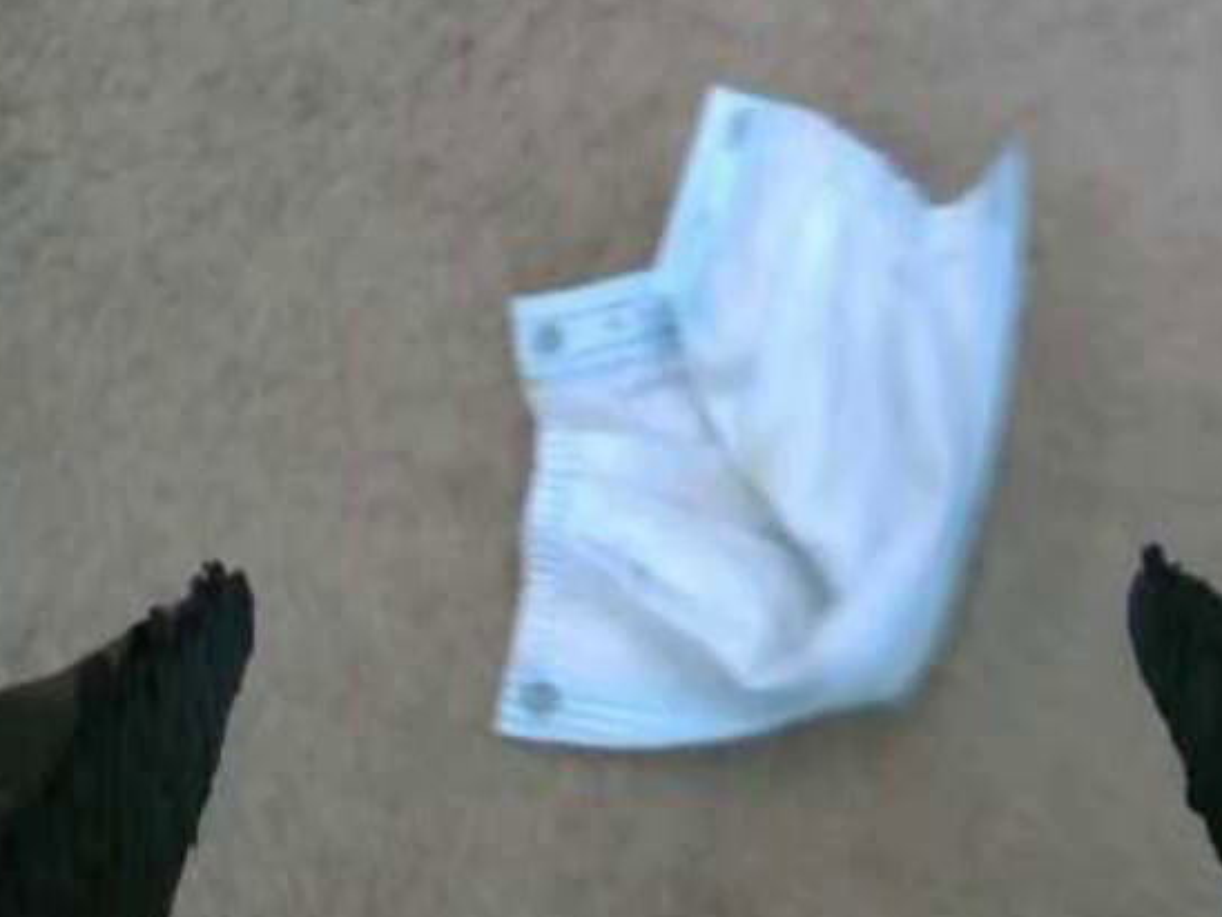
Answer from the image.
1. Any idea how wide the crumpled white tissue is?
~3.8 inches
2. What is the depth value of the crumpled white tissue?
~8.8 inches
